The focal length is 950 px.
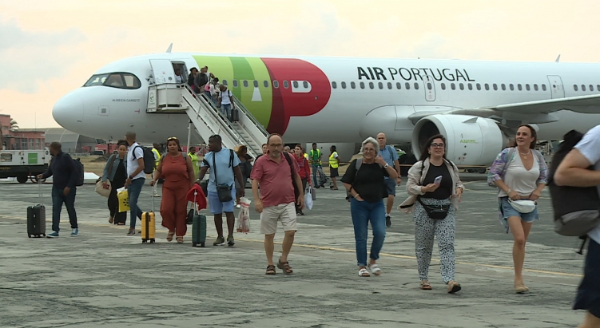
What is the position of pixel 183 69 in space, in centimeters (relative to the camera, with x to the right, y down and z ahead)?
(-356, -290, 2911)

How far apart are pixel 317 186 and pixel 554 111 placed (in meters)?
8.61

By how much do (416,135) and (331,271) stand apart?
66.3 ft

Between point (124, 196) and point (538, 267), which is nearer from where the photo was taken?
point (538, 267)

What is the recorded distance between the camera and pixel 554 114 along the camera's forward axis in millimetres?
34529

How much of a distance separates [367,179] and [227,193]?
10.9 ft

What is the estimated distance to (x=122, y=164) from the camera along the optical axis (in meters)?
17.0

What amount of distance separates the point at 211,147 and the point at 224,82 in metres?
15.1

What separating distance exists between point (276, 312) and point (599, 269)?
3368mm

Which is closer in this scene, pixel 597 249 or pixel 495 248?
pixel 597 249

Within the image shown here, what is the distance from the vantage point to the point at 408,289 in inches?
373

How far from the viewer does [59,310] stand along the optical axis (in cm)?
789

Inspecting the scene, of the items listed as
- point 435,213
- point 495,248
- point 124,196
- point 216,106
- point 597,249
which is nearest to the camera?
point 597,249

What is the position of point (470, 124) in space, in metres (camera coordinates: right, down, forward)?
(5.38, -1.26, 30.07)

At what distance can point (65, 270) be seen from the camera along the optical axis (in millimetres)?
10654

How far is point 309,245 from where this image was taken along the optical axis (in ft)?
45.4

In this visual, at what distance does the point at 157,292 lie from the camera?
9.00 metres

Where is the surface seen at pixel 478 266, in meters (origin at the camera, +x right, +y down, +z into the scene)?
(2.13, 1.21, 11.36)

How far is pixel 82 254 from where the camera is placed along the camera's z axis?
12.3 m

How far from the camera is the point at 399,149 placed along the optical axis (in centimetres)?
4389

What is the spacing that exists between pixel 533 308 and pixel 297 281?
2708 mm

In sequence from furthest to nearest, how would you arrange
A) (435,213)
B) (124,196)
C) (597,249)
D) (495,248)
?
(124,196)
(495,248)
(435,213)
(597,249)

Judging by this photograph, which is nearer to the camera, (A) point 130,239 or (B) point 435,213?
(B) point 435,213
